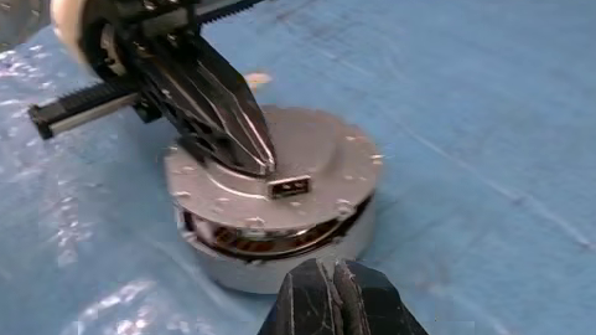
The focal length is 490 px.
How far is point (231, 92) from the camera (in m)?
0.188
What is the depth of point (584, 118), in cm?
25.3
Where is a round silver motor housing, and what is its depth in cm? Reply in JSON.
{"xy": [249, 228], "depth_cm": 18.7}
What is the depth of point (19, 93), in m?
0.366
